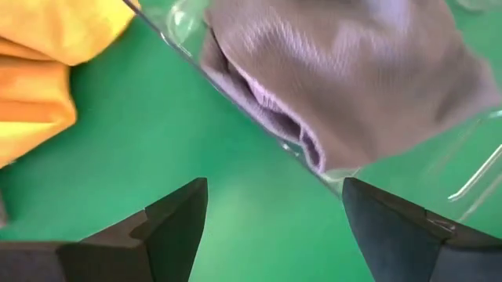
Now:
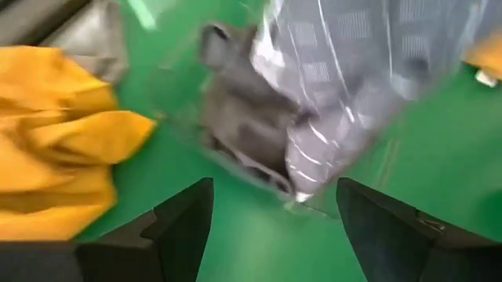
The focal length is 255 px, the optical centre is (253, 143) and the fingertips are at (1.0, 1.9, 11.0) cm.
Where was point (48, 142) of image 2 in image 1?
out of view
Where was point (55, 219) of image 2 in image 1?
out of view
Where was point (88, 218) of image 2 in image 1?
[37, 139]
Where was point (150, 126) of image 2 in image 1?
[130, 16]
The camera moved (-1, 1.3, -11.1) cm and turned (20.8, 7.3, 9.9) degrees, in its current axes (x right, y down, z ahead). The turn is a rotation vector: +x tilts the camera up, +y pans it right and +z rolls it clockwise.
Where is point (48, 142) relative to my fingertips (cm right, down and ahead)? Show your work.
In image 1: out of view, so can't triangulate
Estimated depth: about 24.1 cm
Right of the camera: about -19.7 cm
Down from the camera: about 0.0 cm
Offset = (right, down, depth) - fingertips = (-19.7, 0.0, 24.1) - (1.0, 1.9, 11.0) = (-20.7, -1.9, 13.1) cm
Between the fingers? no
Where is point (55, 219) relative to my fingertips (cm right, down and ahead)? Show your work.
In image 1: out of view, so can't triangulate
Estimated depth: about 24.8 cm
Right of the camera: about -19.5 cm
Down from the camera: about 7.5 cm
Offset = (right, down, depth) - fingertips = (-19.5, 7.5, 24.8) - (1.0, 1.9, 11.0) = (-20.5, 5.6, 13.8) cm
Between the fingers? no
